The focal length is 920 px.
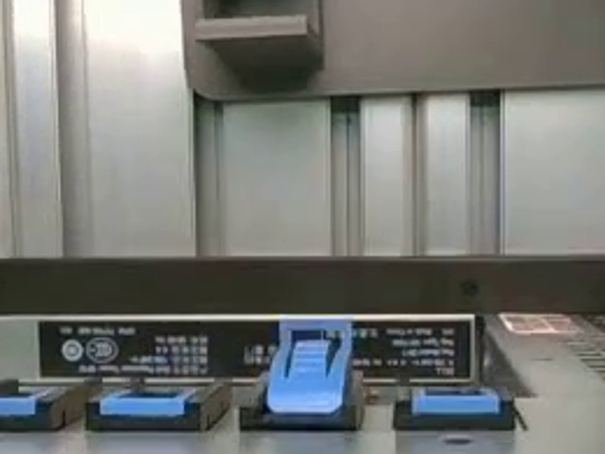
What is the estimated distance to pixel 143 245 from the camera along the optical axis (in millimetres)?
273

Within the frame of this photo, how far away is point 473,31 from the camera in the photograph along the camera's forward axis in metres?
0.259

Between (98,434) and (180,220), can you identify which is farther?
(180,220)

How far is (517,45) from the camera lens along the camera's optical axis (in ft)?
0.847

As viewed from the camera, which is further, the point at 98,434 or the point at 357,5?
the point at 357,5

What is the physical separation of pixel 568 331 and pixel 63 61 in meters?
0.164

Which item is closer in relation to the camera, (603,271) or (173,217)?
(603,271)

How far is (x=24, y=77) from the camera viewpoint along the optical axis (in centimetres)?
27.8

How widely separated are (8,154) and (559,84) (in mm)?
162

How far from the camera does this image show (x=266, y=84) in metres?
0.266

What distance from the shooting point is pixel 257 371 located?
253 mm

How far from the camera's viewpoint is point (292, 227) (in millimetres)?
270

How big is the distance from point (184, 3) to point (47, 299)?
3.61 inches

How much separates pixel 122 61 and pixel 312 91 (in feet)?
0.186

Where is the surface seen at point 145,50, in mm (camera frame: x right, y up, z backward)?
(-45, 51, -274)

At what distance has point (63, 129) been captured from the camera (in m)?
0.276

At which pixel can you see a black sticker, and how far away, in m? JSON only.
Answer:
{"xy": [173, 348], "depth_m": 0.258}

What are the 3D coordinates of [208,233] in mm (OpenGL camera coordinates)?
(-27, -2, -273)
